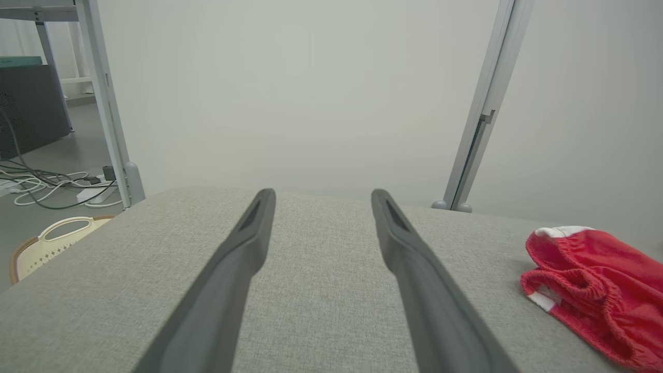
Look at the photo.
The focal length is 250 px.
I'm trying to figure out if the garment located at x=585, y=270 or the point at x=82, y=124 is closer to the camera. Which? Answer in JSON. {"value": "garment located at x=585, y=270"}
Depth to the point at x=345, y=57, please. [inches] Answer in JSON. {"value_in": 24.2}
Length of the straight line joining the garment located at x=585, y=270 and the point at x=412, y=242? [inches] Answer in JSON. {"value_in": 10.3}
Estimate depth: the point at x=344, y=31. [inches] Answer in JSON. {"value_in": 23.3}
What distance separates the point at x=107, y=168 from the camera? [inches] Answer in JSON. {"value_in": 46.7}
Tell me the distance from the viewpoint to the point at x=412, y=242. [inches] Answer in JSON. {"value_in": 3.0}
